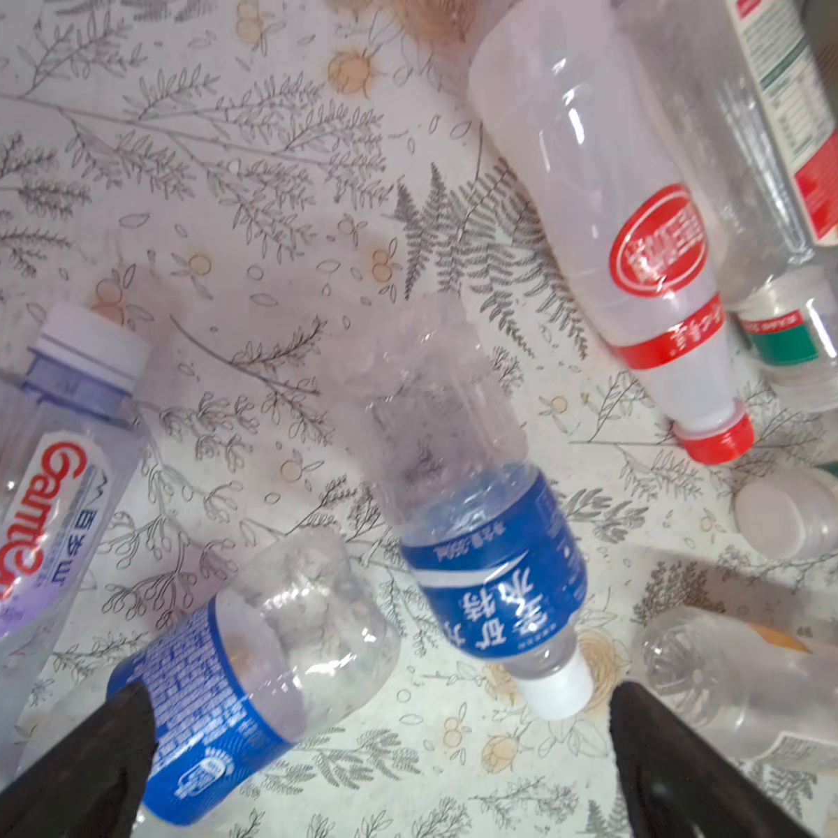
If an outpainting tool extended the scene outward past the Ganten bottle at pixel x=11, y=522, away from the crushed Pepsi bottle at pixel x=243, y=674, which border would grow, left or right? left
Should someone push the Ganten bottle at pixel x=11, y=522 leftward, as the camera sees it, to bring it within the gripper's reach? no
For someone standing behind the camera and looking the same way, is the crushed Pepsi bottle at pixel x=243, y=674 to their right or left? left
